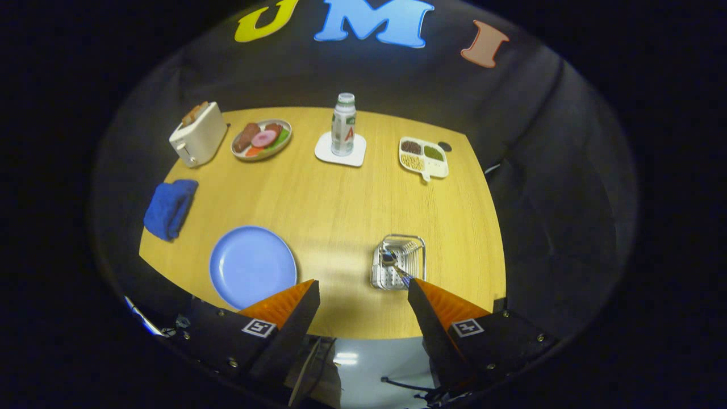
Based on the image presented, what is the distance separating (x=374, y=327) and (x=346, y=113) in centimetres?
50.4

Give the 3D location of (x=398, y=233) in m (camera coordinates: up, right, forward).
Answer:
(-0.066, 0.066, 0.393)

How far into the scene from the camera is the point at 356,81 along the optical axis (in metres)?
0.47

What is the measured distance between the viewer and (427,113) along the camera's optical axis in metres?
0.57

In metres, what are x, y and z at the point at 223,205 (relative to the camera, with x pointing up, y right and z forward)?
(0.003, -0.368, 0.354)

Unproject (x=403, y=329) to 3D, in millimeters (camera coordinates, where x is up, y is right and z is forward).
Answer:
(-280, 69, 280)

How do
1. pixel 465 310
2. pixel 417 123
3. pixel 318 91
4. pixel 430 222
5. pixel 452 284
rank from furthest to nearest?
pixel 417 123
pixel 318 91
pixel 430 222
pixel 452 284
pixel 465 310

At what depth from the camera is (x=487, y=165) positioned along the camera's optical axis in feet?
2.40

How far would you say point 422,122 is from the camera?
2.036 ft

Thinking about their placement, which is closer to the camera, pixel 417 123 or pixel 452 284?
pixel 452 284

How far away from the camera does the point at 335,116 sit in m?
0.35

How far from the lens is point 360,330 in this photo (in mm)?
270

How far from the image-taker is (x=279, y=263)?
30.9 centimetres

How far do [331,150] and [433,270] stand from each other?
0.42m

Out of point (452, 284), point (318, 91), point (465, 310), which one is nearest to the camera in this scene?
point (465, 310)

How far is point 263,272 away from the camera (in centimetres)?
29.6

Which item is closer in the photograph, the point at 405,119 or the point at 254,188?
the point at 254,188

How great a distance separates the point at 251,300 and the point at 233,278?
6.7cm

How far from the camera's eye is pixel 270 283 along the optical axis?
0.29m

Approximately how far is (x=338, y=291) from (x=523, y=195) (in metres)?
0.67

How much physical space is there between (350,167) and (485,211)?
16.52 inches

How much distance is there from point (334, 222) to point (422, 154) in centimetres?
35.3

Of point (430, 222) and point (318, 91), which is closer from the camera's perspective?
point (430, 222)
